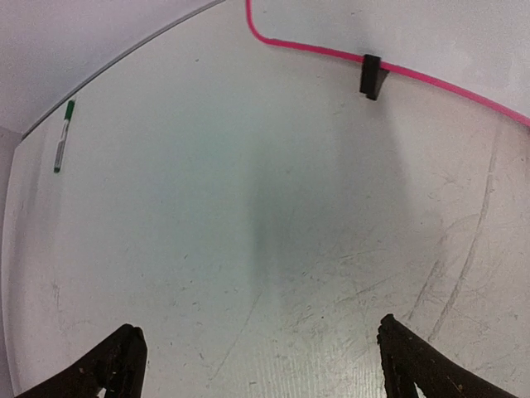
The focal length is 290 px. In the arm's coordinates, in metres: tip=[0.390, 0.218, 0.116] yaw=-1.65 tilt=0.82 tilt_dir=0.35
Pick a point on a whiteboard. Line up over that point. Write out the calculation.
Whiteboard: pixel (468, 45)
Where the gripper would land: (327, 306)
Error right in the image ≈ 0.128 m
Error up in the image ≈ 0.164 m
Image right, in the arm's axes = (cos(yaw), sin(yaw)) = (cos(-1.65), sin(-1.65)) = (-0.079, -0.997)
Image up, in the arm's axes = (-sin(yaw), cos(yaw)) = (0.997, -0.079)
Move = error right × image right + error up × image up = 0.128 × (-0.079, -0.997) + 0.164 × (0.997, -0.079) = (0.153, -0.141) m
New position = tip + move = (0.390, 0.218) + (0.153, -0.141) = (0.543, 0.077) m
Distance to move = √(0.153² + (-0.141)²) = 0.208 m
Lined up before the move (within 0.02 m)? 0.208 ≥ 0.02, so no
